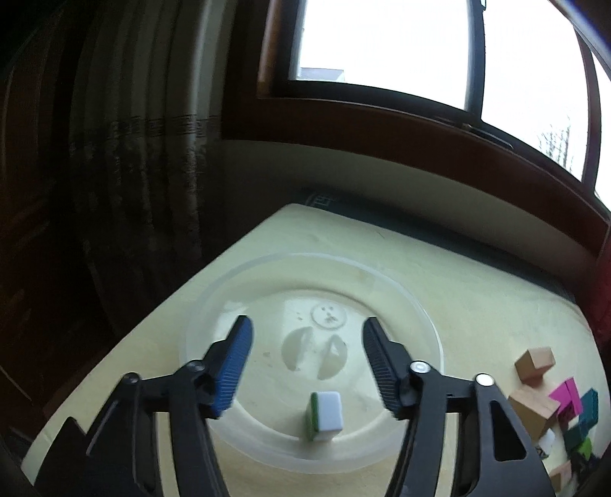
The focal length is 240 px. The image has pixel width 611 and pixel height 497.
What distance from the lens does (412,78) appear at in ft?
1.33

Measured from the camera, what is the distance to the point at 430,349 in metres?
0.18

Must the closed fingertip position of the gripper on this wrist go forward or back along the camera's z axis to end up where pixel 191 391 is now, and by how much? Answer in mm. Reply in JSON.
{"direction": "back", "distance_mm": 70}

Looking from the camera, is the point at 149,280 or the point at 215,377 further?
the point at 149,280

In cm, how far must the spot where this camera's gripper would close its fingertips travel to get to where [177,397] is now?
8.5

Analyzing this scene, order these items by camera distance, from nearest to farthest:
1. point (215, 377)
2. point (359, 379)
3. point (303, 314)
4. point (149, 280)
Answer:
point (215, 377)
point (359, 379)
point (303, 314)
point (149, 280)

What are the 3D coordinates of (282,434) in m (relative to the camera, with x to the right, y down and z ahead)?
(-0.017, 0.127, 0.135)

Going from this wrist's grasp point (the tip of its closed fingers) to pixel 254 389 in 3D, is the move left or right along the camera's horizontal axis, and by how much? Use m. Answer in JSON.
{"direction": "left", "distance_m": 0.041}

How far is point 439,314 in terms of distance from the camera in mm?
253

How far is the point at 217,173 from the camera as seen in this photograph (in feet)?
1.96

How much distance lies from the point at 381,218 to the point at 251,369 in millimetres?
380

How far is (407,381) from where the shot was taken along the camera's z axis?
7.1 centimetres

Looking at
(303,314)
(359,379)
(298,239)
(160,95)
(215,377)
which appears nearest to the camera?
(215,377)

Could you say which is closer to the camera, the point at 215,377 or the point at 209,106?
the point at 215,377

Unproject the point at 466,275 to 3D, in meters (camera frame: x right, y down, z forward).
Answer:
(0.266, 0.027, 0.324)

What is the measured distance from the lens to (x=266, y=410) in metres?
0.15

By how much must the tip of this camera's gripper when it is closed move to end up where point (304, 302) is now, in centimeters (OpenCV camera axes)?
(-0.1, 1.2, 12.4)

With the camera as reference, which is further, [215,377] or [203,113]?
[203,113]

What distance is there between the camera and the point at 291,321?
23.0 cm

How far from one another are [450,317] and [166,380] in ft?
0.98

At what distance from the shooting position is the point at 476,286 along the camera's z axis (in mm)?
303

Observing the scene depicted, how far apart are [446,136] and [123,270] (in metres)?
0.94

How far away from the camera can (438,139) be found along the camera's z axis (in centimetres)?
37.2

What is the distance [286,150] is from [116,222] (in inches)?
20.73

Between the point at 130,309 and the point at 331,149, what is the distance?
84.5 cm

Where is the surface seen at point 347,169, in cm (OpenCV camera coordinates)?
(9.2, -20.3, 49.5)

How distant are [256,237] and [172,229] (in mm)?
397
